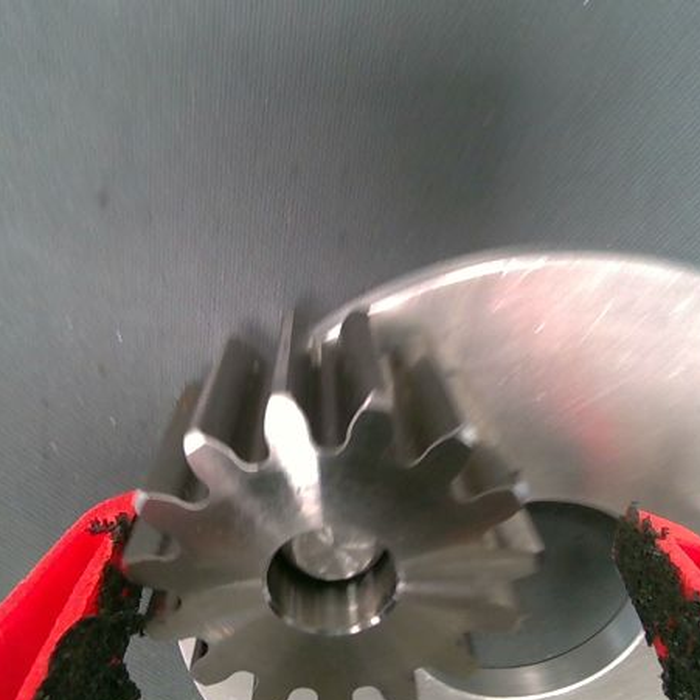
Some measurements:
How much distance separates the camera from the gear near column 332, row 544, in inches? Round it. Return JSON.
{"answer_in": 3}

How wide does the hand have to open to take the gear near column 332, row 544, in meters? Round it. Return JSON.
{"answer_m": 0.05}

